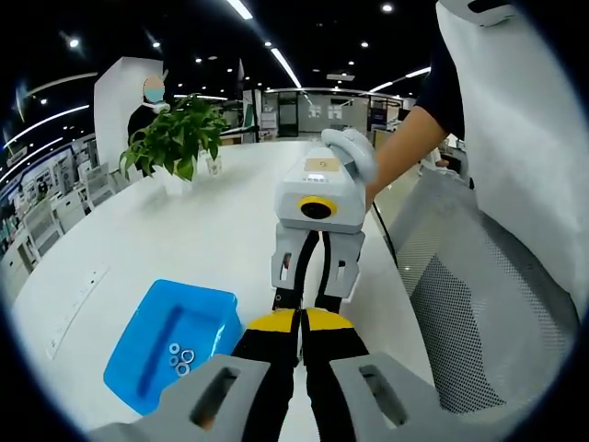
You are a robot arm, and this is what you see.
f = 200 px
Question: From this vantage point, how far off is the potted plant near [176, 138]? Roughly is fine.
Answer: roughly 43 cm

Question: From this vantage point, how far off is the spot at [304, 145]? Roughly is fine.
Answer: roughly 133 cm

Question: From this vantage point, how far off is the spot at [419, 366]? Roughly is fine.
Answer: roughly 14 cm

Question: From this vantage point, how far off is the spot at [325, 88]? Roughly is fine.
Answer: roughly 473 cm

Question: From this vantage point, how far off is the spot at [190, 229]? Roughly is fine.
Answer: roughly 40 cm

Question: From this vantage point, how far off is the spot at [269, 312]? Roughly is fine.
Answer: roughly 23 cm

